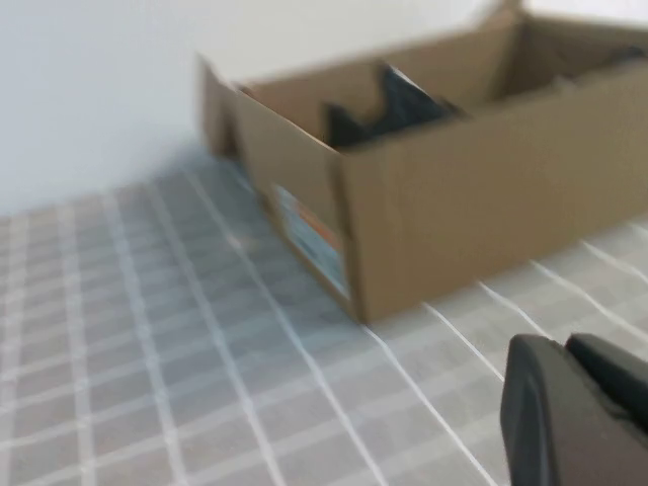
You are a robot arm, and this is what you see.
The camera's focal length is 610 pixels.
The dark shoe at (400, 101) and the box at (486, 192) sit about 147 mm from each other.
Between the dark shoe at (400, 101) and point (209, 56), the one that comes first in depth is the dark shoe at (400, 101).
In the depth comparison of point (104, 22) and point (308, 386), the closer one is point (308, 386).
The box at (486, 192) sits 417 mm from the camera.
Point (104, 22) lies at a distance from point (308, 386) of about 460 mm.
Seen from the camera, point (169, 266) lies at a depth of 546 mm.
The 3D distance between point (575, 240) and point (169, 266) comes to 338 mm.
